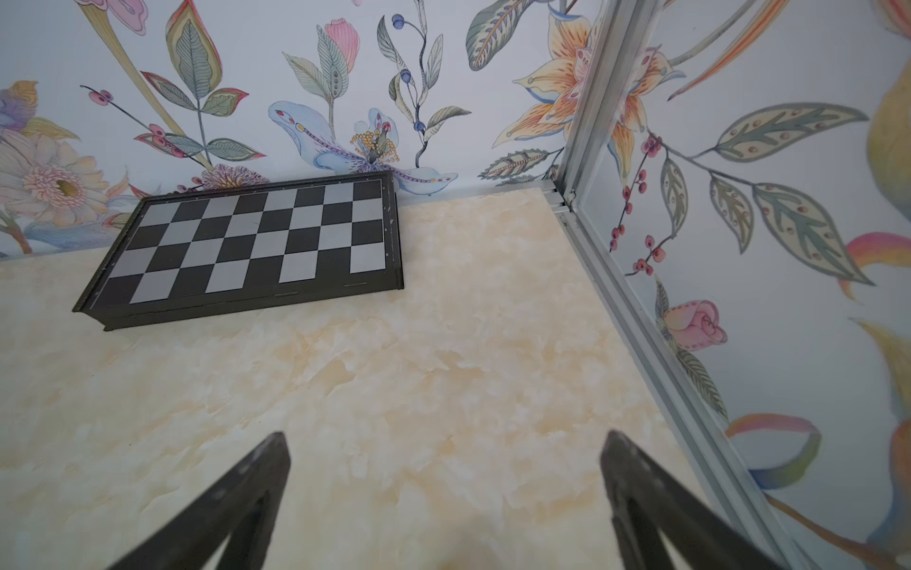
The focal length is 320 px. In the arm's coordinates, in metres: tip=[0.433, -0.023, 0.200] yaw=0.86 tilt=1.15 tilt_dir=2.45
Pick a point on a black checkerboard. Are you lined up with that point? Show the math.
Black checkerboard: at (286, 240)
Going straight down, the gripper lands at: (453, 516)
Offset right in the image ≈ -0.182 m
Offset up in the image ≈ 0.226 m
Image right, in the arm's axes = (cos(yaw), sin(yaw)) = (cos(0.86), sin(0.86)) = (0.652, 0.758)
Image up, in the arm's axes = (-sin(yaw), cos(yaw)) = (-0.758, 0.652)
Move = offset right · image right + offset up · image up = -0.182 · (0.652, 0.758) + 0.226 · (-0.758, 0.652) = (-0.290, 0.009) m
Goal = tip + move = (0.433, -0.023) + (-0.290, 0.009) = (0.143, -0.014) m
Distance to move = √((-0.290)² + 0.009²) = 0.290 m
Lined up (within 0.02 m)? 0.290 ≥ 0.02, so no
